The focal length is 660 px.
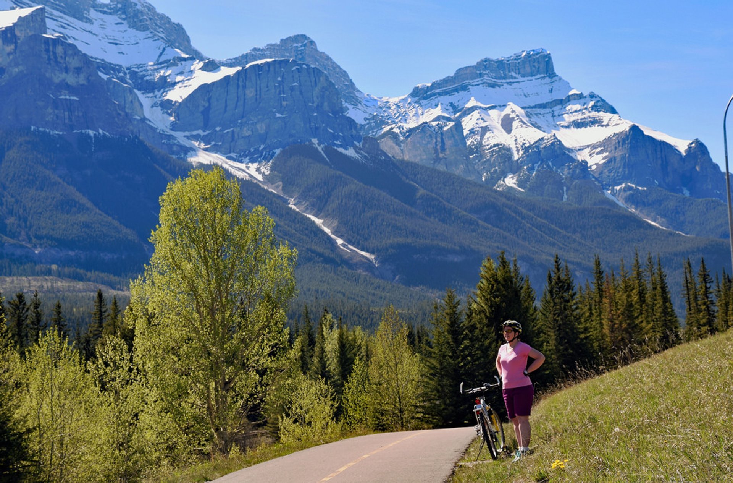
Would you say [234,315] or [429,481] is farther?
[234,315]

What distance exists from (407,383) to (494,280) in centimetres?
1111

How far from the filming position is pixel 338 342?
65.2 meters

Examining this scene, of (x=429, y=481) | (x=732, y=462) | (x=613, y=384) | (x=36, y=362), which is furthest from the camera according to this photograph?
(x=36, y=362)

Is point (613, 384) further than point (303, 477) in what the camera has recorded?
Yes

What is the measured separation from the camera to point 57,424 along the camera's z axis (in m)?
34.1

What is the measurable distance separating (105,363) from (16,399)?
2922 cm

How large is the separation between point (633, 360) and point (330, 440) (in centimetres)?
1689

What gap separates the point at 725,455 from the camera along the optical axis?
25.2ft

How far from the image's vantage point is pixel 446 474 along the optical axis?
42.5 feet

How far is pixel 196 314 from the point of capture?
23.1 meters

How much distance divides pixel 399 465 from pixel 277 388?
10.2 meters

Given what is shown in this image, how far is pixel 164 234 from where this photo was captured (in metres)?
22.9

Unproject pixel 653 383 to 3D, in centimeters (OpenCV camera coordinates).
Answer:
(669, 330, 1532)

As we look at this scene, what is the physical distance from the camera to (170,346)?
22422 millimetres

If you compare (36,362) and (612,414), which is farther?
(36,362)

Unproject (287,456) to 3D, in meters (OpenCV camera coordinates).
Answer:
(-2.28, 6.17, 18.84)

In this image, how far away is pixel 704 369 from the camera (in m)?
14.8

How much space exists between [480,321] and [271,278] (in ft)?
69.1

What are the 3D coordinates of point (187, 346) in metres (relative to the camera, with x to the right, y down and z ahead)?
(-6.08, 3.55, 22.28)

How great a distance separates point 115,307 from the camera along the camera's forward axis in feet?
208

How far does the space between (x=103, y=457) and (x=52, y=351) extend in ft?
21.8

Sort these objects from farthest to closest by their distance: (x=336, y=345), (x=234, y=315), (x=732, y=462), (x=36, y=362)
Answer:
1. (x=336, y=345)
2. (x=36, y=362)
3. (x=234, y=315)
4. (x=732, y=462)
